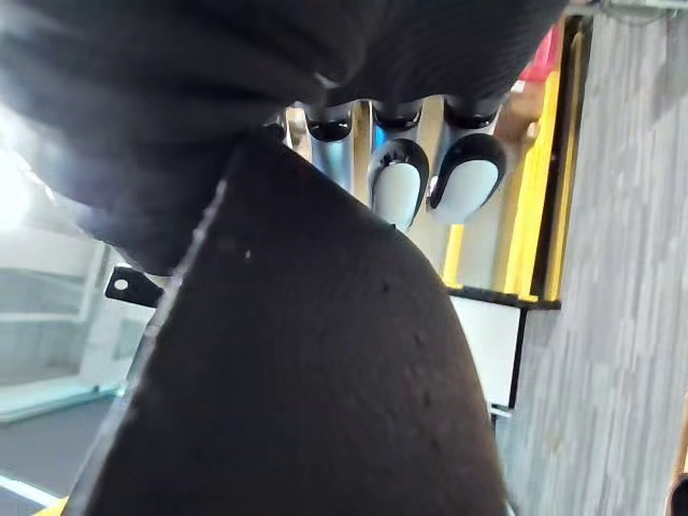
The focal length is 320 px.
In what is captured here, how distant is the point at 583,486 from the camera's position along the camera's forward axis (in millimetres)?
1270

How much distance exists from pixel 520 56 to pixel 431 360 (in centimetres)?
6.7

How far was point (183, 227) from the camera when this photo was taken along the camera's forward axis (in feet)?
0.20

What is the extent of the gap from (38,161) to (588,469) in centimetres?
178.4

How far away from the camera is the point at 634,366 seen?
3.584ft

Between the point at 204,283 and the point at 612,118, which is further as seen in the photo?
the point at 612,118

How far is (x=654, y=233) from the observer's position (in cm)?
108.8

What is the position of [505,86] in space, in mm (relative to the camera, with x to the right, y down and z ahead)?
(41, -45, 80)

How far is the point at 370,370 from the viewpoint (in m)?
0.05

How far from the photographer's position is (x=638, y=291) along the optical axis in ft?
3.70

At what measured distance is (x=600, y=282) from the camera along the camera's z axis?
137.0 cm

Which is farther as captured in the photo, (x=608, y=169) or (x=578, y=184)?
(x=578, y=184)

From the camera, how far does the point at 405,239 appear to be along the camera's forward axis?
0.234 ft

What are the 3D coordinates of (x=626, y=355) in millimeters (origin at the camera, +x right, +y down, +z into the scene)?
(1023, 306, 1143)

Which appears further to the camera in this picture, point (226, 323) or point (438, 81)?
point (438, 81)

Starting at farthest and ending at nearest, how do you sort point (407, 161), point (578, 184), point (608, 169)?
point (578, 184) > point (608, 169) > point (407, 161)

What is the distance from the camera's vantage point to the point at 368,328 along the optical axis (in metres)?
0.05

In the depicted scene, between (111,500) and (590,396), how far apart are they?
173.3cm

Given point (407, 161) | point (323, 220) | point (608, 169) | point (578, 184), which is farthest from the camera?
point (578, 184)

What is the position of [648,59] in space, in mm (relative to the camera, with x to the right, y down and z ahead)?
(1185, -793, 1205)

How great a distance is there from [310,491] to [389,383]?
0.062 feet

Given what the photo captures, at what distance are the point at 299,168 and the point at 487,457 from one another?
6.2 cm
